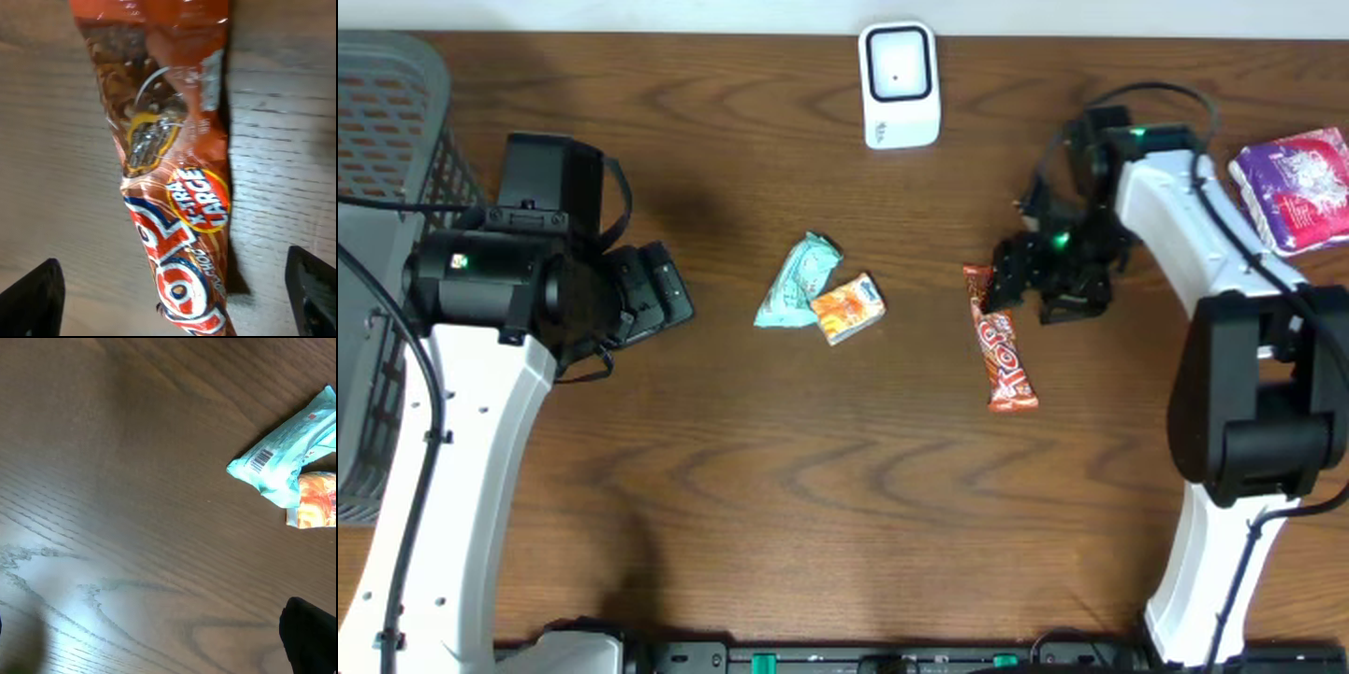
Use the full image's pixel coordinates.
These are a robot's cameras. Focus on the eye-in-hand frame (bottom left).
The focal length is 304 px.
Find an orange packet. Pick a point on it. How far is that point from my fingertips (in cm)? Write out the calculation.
Where the fingertips would meet: at (136, 613), depth: about 9.5 cm
Orange packet: at (330, 499), depth: about 29.0 cm
Forward = object depth - fingertip depth = 29.0 - 9.5 = 19.5 cm
Right of the fingertips: about 18.5 cm
Down from the fingertips: about -4.1 cm
Straight-line distance = sqrt(forward^2 + right^2 + down^2) = sqrt(19.5^2 + 18.5^2 + (-4.1)^2) = 27.2 cm
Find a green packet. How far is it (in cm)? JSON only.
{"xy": [302, 446], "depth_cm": 26.6}
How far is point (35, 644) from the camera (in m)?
0.31
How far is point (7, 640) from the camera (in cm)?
30.6
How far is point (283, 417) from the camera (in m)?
0.30
